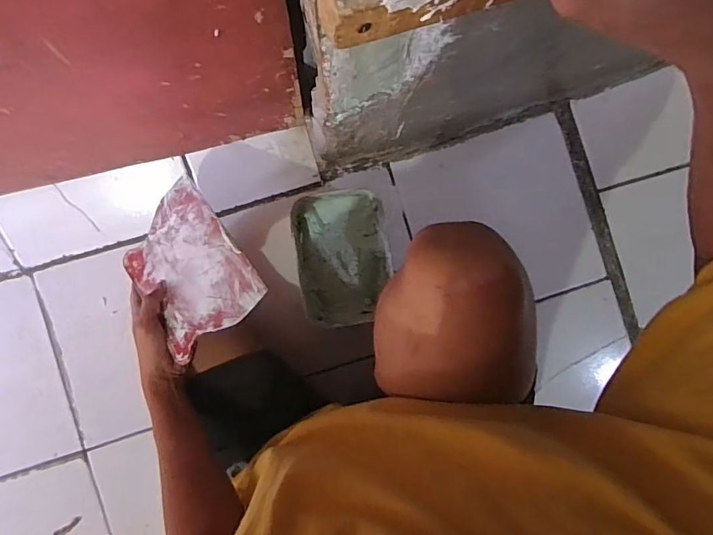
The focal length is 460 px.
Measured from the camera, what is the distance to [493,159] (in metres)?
0.787

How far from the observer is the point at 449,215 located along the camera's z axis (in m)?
0.783

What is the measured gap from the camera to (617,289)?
779 millimetres

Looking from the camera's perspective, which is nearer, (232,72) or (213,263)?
(232,72)

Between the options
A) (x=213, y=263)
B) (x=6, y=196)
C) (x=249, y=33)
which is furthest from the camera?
(x=6, y=196)

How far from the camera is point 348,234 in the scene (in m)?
0.721

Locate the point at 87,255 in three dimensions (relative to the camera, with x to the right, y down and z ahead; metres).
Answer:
(-0.427, -0.020, 0.719)

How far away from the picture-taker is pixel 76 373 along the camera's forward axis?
2.363ft

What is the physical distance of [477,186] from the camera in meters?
0.788

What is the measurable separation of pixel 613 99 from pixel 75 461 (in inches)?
40.23

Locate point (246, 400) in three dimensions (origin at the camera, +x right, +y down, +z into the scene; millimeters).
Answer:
(-139, 168, 584)

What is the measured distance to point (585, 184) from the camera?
2.576ft

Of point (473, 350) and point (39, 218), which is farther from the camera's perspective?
point (39, 218)

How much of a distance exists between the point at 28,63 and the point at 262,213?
405 millimetres

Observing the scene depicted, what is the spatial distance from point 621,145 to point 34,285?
3.142 feet

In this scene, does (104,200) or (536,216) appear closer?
(104,200)

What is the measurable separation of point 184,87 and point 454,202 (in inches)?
18.65

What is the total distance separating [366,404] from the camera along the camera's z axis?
424 mm

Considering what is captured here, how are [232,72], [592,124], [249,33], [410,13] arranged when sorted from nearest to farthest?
[410,13]
[249,33]
[232,72]
[592,124]

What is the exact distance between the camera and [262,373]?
603 mm

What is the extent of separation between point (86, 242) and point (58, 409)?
0.269 metres

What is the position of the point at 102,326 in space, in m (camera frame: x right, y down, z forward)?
(-0.406, 0.095, 0.727)

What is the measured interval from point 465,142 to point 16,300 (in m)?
0.770
